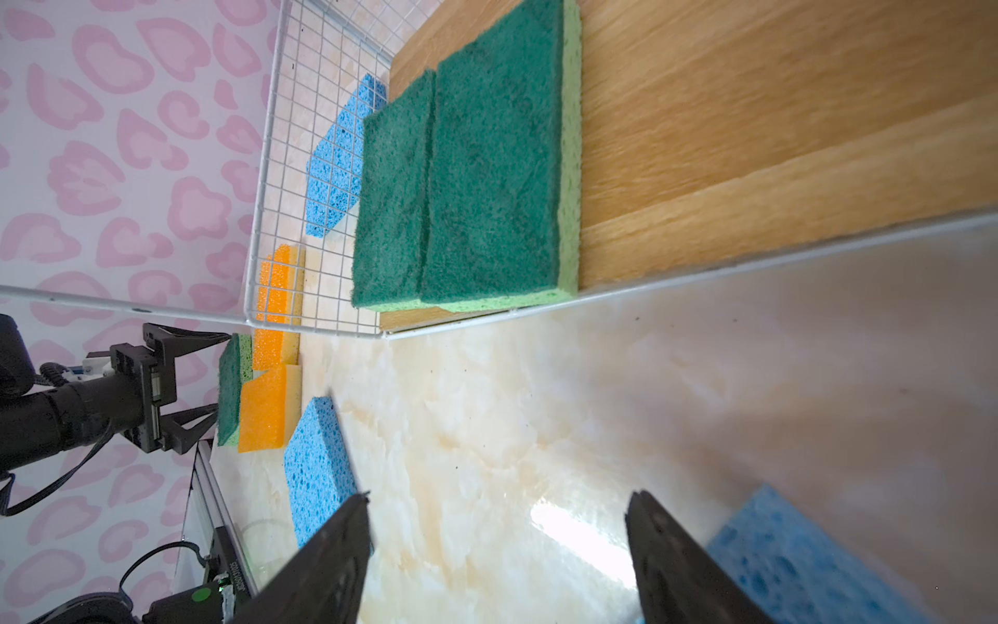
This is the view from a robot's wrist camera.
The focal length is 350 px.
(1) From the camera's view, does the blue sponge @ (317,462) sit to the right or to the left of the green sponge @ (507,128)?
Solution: left
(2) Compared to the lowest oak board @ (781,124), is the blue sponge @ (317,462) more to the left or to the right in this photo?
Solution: left
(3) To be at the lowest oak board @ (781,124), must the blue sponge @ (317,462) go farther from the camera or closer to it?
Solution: closer
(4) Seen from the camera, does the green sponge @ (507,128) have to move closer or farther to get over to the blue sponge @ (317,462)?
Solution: farther
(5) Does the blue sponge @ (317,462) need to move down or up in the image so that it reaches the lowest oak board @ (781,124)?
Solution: up
